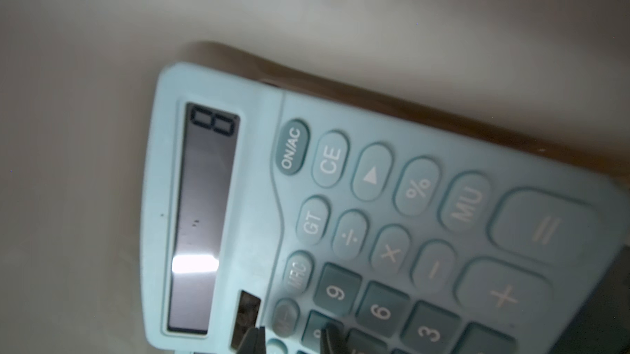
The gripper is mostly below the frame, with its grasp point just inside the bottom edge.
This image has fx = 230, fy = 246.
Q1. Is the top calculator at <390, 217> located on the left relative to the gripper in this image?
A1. no

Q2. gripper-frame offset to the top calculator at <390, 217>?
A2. 1.2 inches right; 2.0 inches up; 0.3 inches forward

